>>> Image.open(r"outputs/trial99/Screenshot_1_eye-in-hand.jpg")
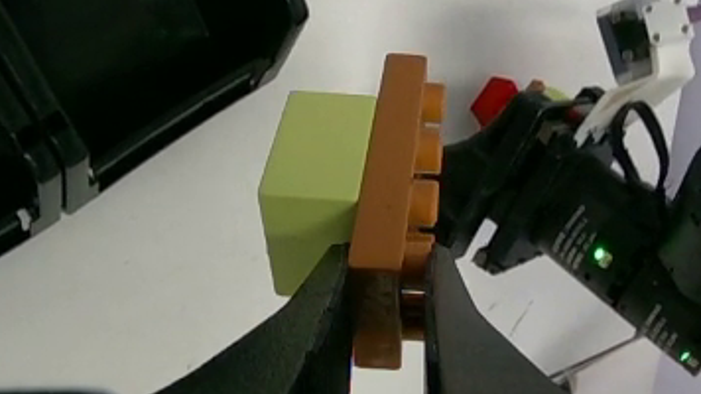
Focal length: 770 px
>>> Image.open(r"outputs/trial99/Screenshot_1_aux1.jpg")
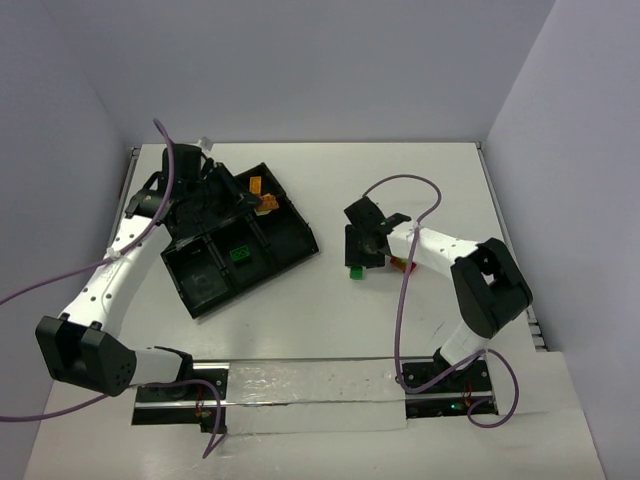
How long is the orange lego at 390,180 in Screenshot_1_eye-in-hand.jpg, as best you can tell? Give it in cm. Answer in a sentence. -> The longest side of the orange lego at 390,180 in Screenshot_1_eye-in-hand.jpg is approximately 6.6 centimeters.
